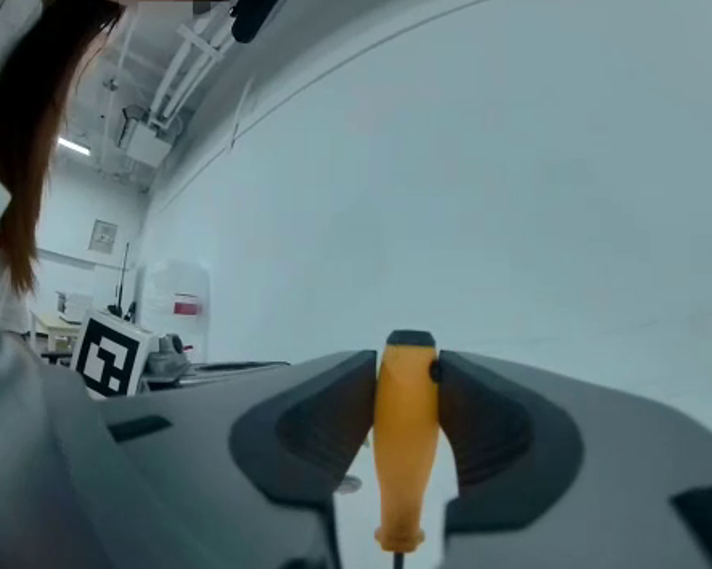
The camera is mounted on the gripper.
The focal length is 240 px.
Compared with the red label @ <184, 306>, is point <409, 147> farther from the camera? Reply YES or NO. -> NO
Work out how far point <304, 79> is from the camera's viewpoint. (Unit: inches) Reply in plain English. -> Point <304, 79> has a depth from the camera of 37 inches.
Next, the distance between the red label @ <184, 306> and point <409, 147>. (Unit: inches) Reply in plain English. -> The distance of the red label @ <184, 306> from point <409, 147> is about 47 inches.
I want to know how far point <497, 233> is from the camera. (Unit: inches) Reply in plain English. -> From where the picture was taken, point <497, 233> is about 16 inches away.
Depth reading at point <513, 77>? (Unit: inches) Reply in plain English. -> Point <513, 77> is at a depth of 14 inches.
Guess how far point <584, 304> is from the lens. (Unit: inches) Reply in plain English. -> Seen from the camera, point <584, 304> lies at a depth of 12 inches.
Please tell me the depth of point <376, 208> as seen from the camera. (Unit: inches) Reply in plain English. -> In this image, the depth of point <376, 208> is roughly 23 inches.
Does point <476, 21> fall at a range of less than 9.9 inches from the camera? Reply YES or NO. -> NO
